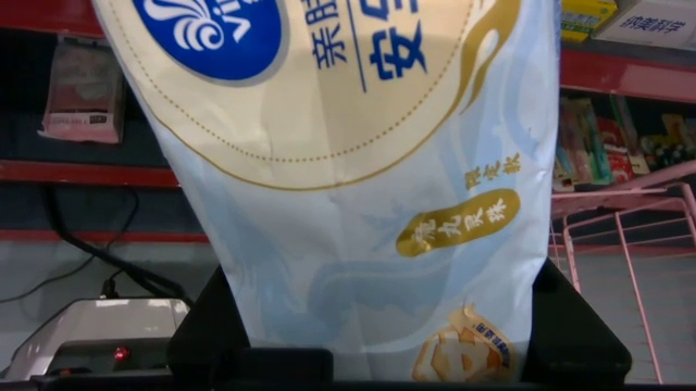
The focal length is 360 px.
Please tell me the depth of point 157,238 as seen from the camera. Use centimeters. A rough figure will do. About 104 centimeters from the camera.
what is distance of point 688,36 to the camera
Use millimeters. Around 369 millimeters.
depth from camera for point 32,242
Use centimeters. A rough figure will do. Looks like 101 centimeters.
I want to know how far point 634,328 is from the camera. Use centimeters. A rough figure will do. I'd estimate 133 centimeters.
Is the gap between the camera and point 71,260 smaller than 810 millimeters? no
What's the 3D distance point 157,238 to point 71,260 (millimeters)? It's about 247 millimeters.
